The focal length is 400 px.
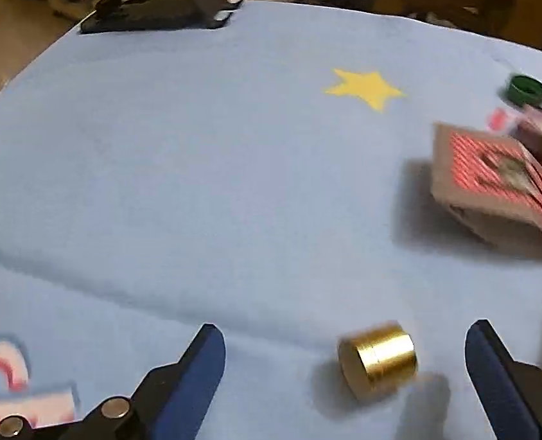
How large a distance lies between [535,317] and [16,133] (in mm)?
301

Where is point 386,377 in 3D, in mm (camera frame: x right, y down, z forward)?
(32, 46, 104)

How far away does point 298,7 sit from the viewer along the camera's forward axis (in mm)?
337

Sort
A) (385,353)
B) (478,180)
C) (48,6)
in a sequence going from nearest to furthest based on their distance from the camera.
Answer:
(385,353) → (478,180) → (48,6)

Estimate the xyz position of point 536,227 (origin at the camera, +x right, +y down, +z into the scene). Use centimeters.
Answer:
(11.1, 0.3, 13.8)

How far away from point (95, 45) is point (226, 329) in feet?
0.926

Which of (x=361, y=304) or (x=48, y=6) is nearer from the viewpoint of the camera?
(x=361, y=304)

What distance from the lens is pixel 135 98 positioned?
23.0 cm

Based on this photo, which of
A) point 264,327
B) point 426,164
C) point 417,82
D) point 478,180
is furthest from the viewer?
point 417,82

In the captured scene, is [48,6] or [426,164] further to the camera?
[48,6]

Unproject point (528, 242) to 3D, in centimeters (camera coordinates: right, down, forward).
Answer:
(11.5, 1.0, 15.0)

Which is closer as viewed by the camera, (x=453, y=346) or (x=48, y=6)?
(x=453, y=346)

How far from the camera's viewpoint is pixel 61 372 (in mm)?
120

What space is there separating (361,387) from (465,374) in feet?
0.136

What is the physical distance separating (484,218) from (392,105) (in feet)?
0.348

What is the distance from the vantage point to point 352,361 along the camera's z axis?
0.109 meters

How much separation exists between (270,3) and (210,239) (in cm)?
28.8

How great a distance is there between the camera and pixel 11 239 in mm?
159

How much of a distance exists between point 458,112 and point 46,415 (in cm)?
26.5

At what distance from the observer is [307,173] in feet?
0.601

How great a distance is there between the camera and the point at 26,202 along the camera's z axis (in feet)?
0.570

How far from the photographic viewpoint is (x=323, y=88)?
235 mm

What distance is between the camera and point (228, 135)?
202 millimetres
